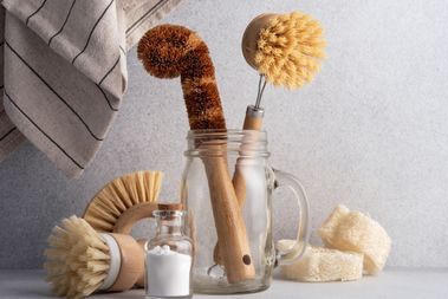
Prompt: Where along the depth axis is point (93, 129), counting from the camera? (in cm)
Response: 108.3

Prompt: What's the depth to the brush with bamboo handle at pixel (202, 115)? (in cm)
Response: 106.4

Prompt: Depth reading at the natural sponge at pixel (322, 265)? (in cm)
Response: 112.2

Prompt: What depth does the camera see the bamboo brush handle at pixel (238, 175) at? (in cm)
Response: 107.1

